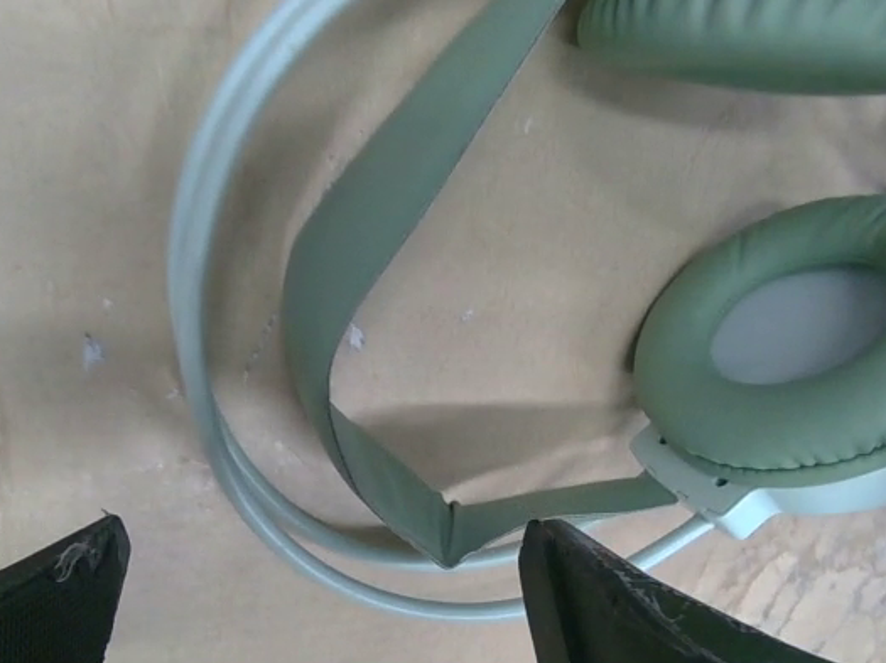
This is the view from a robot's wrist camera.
1. Which way should the camera pan to bring the mint-green headset near (821, 439) to the middle of the frame: right or left?
right
2. With respect to the ear cup near (785, 46), does a leftward slide of the gripper in the camera image move it toward it or away from it?
away from it
